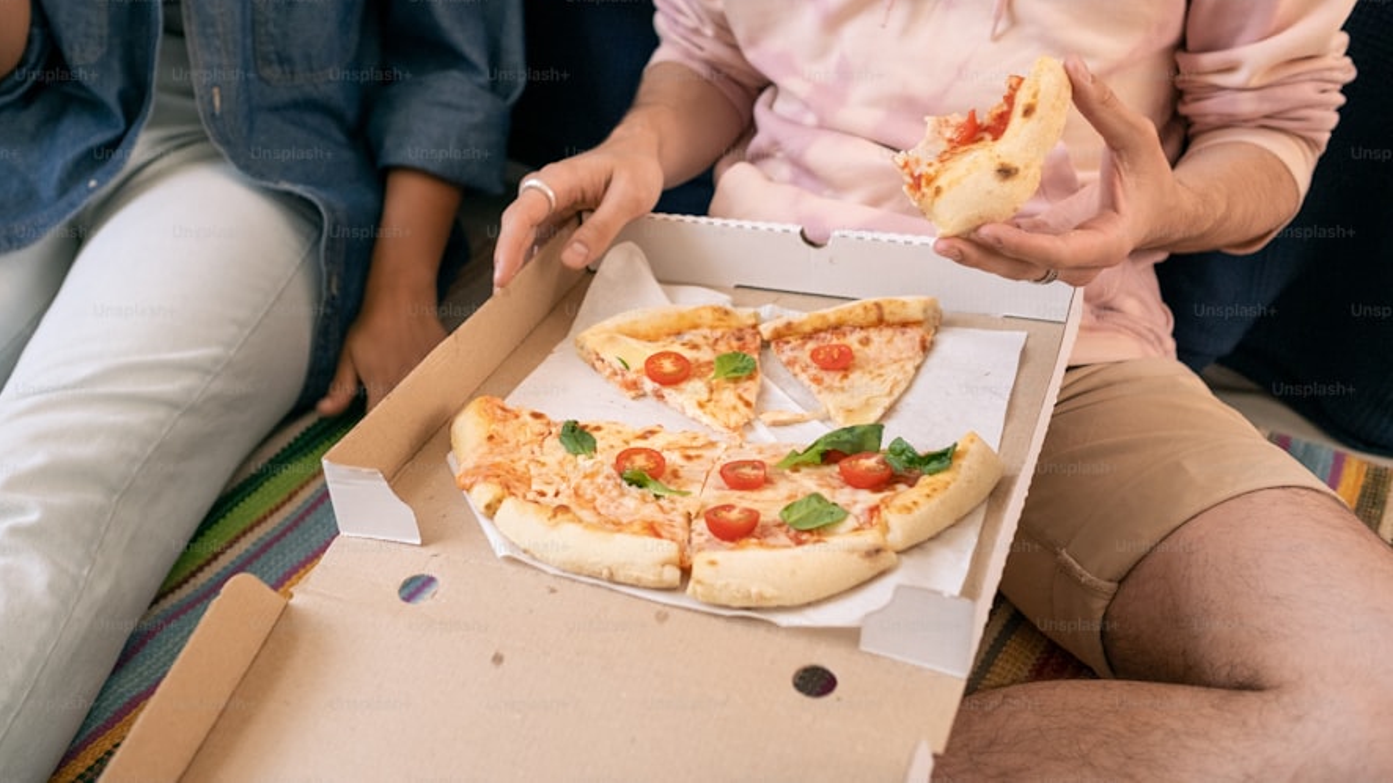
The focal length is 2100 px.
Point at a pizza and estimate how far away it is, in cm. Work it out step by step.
Position in the image: (714, 500)
Endpoints: (459, 486), (978, 505)
Size in pixels = sqrt((978 - 459)^2 + (505 - 486)^2) = 519 px
True size: about 29.0 cm
Distance = focal length * true size / size in pixels = 2100 * 29.0 / 519 = 117.3 cm
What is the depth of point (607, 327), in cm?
134.6
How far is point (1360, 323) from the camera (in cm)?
174.9
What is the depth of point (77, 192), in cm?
164.3
